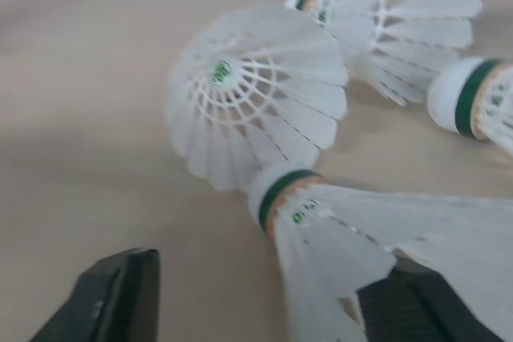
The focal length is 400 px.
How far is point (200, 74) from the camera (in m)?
0.166
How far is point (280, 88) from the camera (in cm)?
15.8
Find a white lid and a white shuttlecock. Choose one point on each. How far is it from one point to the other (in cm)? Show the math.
White lid: pixel (444, 92), depth ~ 14.2 cm
White shuttlecock: pixel (258, 99), depth ~ 16.0 cm
Offset in the image plane ~ 6.5 cm
Depth offset = 16.0 - 14.2 = 1.8 cm
Total distance = sqrt(offset in the image plane**2 + depth offset**2) = sqrt(6.5**2 + 1.8**2) = 6.7 cm
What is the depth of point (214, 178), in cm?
16.2
